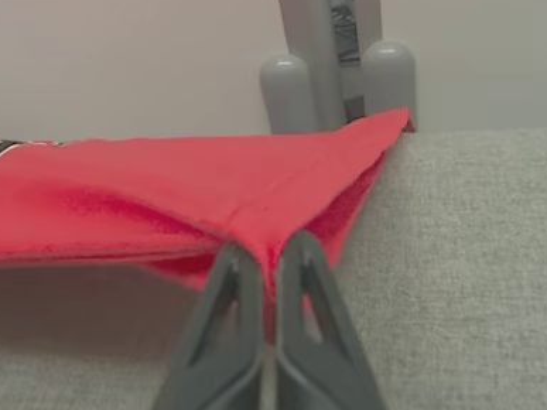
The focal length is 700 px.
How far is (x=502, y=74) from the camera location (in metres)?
0.488

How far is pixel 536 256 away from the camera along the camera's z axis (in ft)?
0.591

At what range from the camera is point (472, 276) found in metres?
0.178

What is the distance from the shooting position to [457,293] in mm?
174

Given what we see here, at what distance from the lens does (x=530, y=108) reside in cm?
50.0

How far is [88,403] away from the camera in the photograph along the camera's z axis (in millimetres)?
166

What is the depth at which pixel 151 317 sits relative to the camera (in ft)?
0.608

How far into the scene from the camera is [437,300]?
0.174m
